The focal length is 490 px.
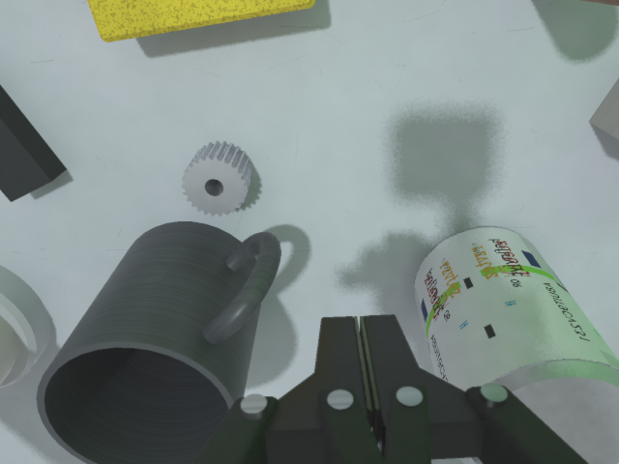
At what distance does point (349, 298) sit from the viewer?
294mm

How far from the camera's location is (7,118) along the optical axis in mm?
235

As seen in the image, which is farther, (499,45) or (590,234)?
(590,234)

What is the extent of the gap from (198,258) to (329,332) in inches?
5.80

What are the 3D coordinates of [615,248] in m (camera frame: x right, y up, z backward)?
(0.173, -0.010, -0.272)

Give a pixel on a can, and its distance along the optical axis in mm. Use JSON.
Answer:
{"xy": [525, 340], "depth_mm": 186}

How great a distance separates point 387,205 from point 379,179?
0.052ft

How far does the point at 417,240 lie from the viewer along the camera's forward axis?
27.3 cm

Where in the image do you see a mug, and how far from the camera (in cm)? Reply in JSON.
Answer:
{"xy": [170, 320], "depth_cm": 20.1}

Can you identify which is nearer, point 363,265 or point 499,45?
point 499,45

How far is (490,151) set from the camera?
0.247m

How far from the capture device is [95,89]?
0.239 metres

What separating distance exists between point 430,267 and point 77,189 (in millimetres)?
191

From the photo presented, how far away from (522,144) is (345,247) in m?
0.107

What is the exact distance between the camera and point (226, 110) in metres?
0.242

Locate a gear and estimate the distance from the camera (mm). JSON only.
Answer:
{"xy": [221, 168], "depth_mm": 231}

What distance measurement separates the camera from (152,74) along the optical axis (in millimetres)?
235

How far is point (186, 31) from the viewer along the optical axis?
0.225 metres

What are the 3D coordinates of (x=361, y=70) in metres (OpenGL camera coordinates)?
(0.024, 0.076, -0.230)
